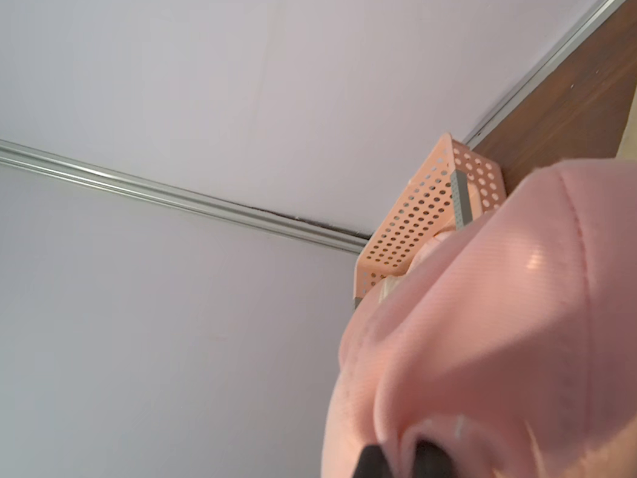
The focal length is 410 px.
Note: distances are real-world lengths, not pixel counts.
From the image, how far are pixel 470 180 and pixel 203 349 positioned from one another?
1.681 ft

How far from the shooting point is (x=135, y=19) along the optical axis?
1.612 feet

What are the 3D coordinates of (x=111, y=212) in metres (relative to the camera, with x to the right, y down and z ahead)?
(-0.337, -0.041, 0.744)

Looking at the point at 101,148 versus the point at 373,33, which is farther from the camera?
the point at 101,148

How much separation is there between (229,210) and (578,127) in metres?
0.598

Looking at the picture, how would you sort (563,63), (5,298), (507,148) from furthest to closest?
(5,298) > (507,148) > (563,63)

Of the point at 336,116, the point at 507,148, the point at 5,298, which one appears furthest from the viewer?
the point at 5,298

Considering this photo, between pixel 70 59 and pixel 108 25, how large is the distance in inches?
3.48

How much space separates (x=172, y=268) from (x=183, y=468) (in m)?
0.290

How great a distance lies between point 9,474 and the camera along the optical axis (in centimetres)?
61.4

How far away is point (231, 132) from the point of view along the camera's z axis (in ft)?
2.097

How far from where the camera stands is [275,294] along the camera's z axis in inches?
30.20

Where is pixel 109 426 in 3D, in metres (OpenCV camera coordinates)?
(-0.296, 0.253, 0.651)

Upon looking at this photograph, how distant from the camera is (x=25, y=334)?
0.666 m

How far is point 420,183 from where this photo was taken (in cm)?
52.2

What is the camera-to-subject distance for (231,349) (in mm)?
721

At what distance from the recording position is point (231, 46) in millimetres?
501

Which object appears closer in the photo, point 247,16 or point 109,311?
point 247,16

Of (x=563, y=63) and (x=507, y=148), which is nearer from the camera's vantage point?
(x=563, y=63)

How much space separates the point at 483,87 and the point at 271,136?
1.032 ft

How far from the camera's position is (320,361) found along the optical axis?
0.748m

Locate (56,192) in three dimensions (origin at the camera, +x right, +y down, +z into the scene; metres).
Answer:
(-0.414, -0.070, 0.733)

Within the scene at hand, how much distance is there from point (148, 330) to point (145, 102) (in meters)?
0.329
